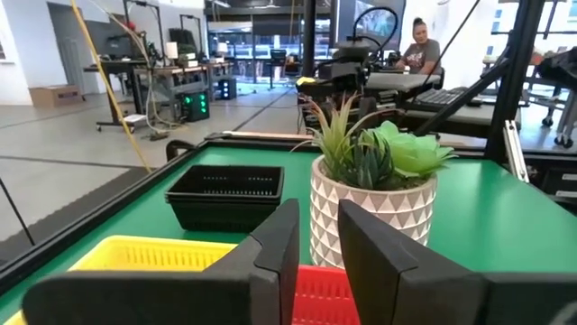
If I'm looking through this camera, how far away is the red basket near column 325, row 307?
Approx. 247 mm.
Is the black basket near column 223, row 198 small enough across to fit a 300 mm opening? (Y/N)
Y.
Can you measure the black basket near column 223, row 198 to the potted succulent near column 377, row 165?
Approx. 214 mm.
